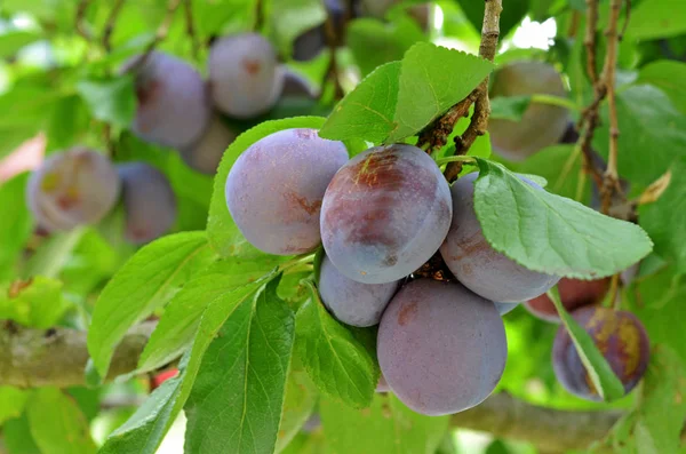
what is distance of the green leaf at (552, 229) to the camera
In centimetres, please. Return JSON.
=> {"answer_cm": 37.9}
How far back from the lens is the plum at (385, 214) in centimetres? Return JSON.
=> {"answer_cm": 37.8}
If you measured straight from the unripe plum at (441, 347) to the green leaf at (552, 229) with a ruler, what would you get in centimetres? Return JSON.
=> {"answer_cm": 6.0}
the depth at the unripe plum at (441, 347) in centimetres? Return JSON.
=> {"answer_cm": 40.6}
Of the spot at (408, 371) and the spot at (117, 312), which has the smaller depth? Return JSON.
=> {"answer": "spot at (408, 371)"}
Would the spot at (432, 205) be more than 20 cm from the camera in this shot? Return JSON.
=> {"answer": true}
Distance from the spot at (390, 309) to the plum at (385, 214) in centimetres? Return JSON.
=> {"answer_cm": 4.9}
